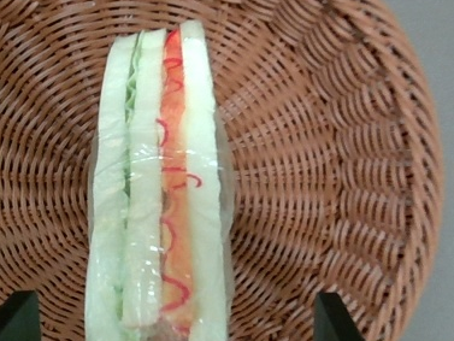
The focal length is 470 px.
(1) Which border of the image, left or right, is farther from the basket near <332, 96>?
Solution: left
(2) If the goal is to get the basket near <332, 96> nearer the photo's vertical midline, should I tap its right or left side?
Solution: right
